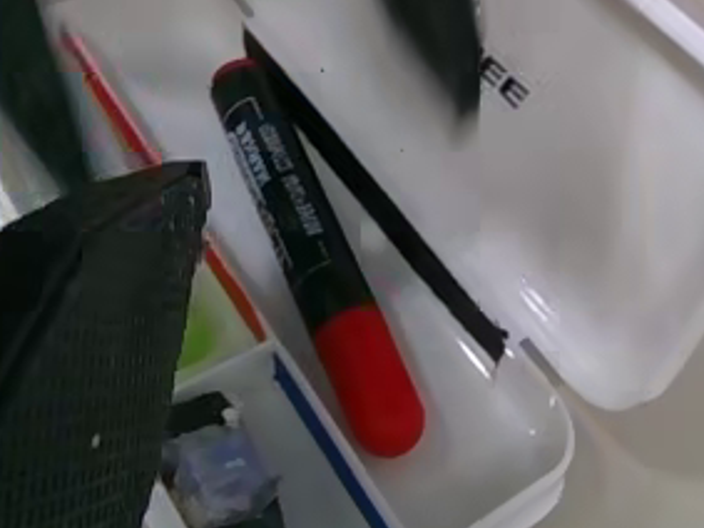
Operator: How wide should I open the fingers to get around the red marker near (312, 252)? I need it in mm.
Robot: I'd put it at 17 mm.
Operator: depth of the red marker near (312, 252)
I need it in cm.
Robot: 25 cm or so.
